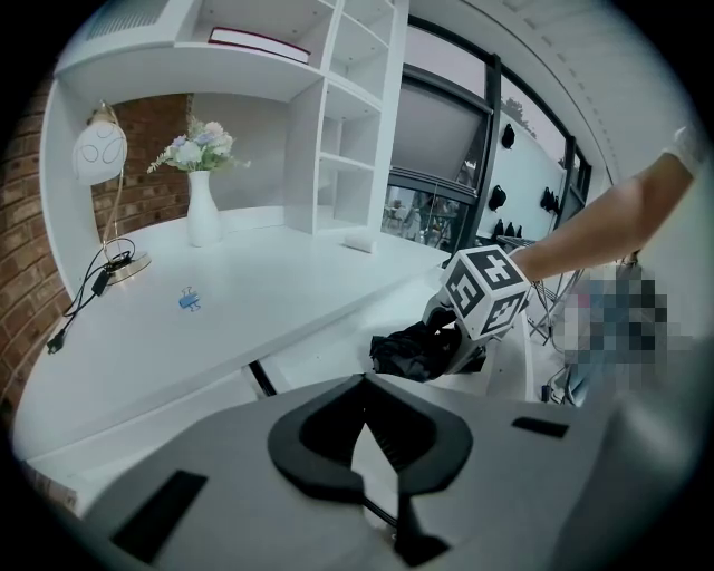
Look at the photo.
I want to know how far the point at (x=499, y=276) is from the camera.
Its depth is about 14.3 centimeters.
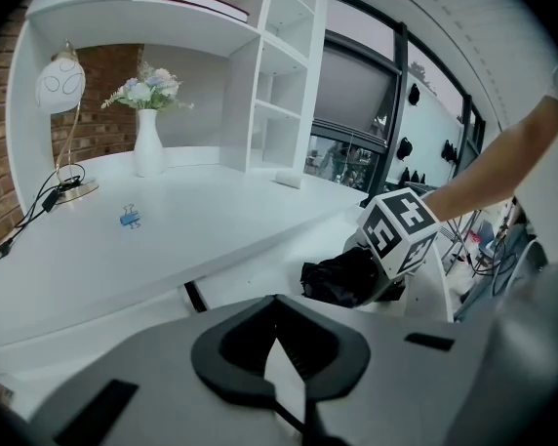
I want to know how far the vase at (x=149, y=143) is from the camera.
Its depth is about 31.1 centimeters.
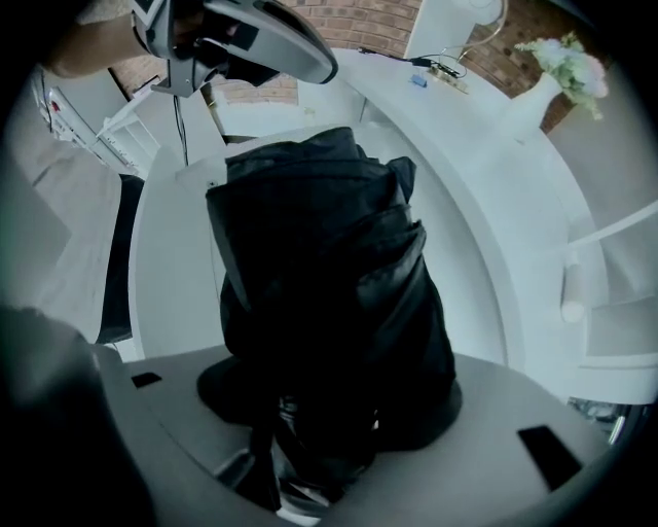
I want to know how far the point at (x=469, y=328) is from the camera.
Its depth is about 12.8 centimeters.
